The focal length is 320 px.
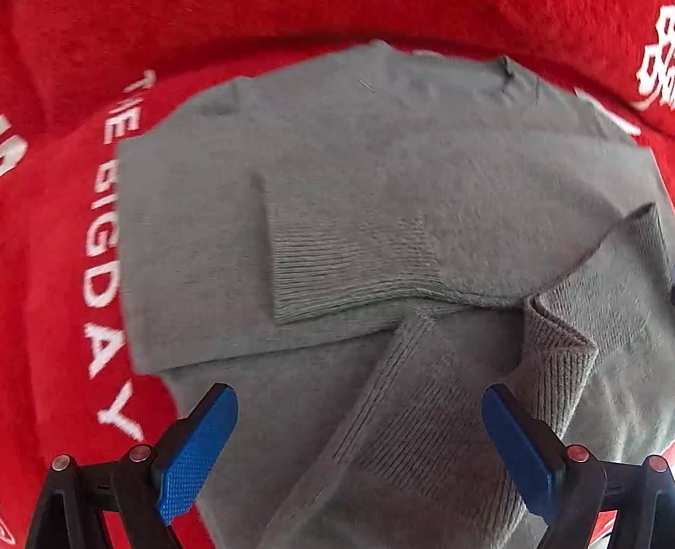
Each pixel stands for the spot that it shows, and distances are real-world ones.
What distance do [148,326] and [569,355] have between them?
19.3cm

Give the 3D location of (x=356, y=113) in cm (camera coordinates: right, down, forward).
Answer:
(1.1, -10.3, 18.5)

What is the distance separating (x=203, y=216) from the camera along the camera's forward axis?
15.8 cm

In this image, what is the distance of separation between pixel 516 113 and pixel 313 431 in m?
0.261

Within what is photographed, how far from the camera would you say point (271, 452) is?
0.132 m

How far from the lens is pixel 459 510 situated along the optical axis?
0.098m

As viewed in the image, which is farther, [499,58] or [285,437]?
[499,58]

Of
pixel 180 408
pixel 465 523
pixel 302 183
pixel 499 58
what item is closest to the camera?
pixel 465 523

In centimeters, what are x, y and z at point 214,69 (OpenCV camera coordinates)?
(-10.3, -16.8, 20.7)

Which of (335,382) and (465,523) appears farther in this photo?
(335,382)

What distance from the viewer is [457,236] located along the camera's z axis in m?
0.164

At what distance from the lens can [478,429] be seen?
121mm

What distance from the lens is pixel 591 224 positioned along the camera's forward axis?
173 millimetres

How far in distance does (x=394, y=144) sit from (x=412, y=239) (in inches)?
2.52

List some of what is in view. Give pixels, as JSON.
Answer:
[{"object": "red cloth", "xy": [254, 2]}]

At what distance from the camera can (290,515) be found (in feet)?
0.376

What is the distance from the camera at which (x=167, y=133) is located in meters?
0.176

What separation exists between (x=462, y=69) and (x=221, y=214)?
0.221 m
